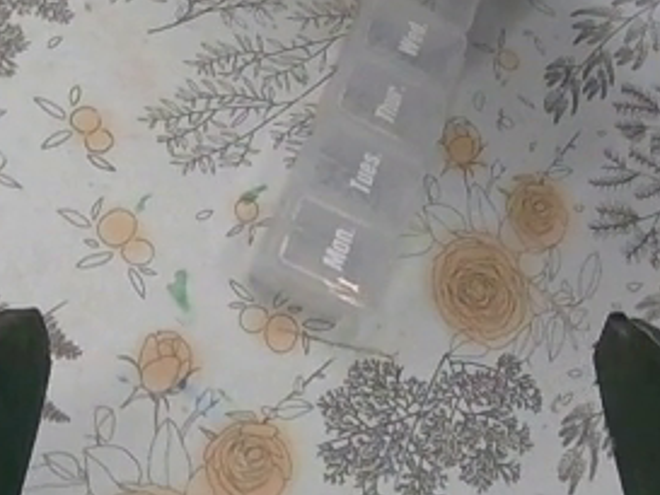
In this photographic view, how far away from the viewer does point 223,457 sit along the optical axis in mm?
283

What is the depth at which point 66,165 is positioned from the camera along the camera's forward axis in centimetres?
29.2

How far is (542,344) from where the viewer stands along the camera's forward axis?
1.111ft

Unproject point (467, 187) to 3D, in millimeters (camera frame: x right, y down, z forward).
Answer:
(50, -22, 347)

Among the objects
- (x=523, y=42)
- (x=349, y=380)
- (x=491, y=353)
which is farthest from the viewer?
(x=523, y=42)

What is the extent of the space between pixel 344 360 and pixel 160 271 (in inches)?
2.58

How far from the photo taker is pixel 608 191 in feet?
1.223

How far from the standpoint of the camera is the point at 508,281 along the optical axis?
341mm

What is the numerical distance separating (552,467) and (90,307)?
0.163 metres

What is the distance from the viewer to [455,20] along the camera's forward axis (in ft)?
1.114

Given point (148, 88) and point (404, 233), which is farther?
point (404, 233)

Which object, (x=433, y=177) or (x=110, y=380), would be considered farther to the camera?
(x=433, y=177)

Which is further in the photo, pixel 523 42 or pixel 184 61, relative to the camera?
pixel 523 42

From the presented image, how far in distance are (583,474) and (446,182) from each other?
11.3 cm

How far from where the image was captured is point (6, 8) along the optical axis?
0.982 ft

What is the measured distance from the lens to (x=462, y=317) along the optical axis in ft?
1.081

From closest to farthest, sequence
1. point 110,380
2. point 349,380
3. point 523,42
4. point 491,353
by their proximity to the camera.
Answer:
point 110,380 → point 349,380 → point 491,353 → point 523,42

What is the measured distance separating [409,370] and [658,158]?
0.152 m

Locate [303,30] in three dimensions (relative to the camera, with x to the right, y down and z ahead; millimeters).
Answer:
(-10, -79, 341)

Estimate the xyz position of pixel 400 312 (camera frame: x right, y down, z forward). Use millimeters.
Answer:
(24, 22, 320)

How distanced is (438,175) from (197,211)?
9.2cm

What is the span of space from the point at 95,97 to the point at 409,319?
0.126 metres

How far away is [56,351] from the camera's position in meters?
0.274
